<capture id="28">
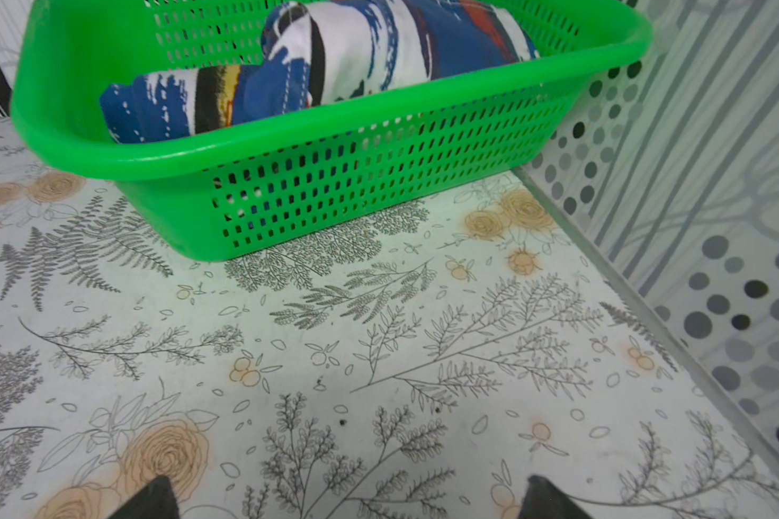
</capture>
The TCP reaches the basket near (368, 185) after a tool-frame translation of 1 cm right, 4 cm up and 17 cm forward.
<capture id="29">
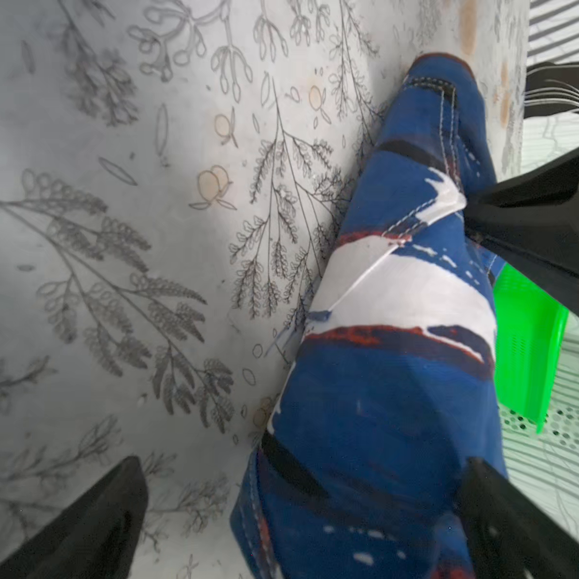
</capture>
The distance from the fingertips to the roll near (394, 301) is 6 cm.
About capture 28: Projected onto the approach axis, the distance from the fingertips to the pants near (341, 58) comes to 15 cm.
